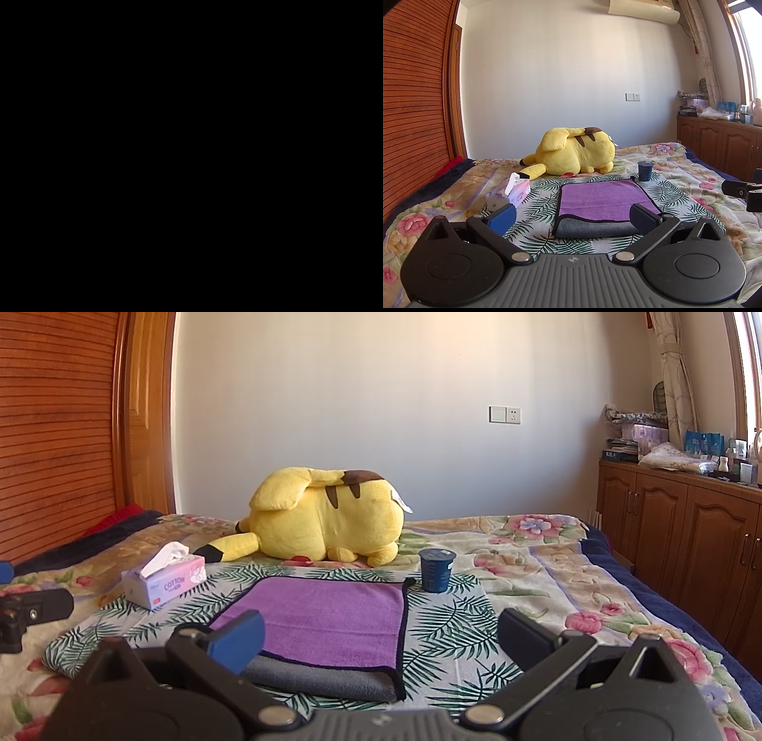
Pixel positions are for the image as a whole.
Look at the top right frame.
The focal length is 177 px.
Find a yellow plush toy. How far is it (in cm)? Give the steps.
Position in the image: (574, 151)
Endpoints: (534, 152), (615, 151)
Size in pixels = √((615 − 534)² + (152 − 151)²) = 81 px
Real size ≈ 38.1 cm
Distance = focal length × real size / size in pixels = 177 × 38.1 / 81 = 83.3 cm
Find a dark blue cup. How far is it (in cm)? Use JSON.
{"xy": [646, 171], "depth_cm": 64.1}
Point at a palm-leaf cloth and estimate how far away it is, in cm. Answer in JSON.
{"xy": [539, 206], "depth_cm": 51.6}
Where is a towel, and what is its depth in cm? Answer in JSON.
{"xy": [603, 200], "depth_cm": 52.7}
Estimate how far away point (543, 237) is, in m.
0.379
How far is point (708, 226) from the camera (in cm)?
7.3
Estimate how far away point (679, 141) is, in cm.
182.5
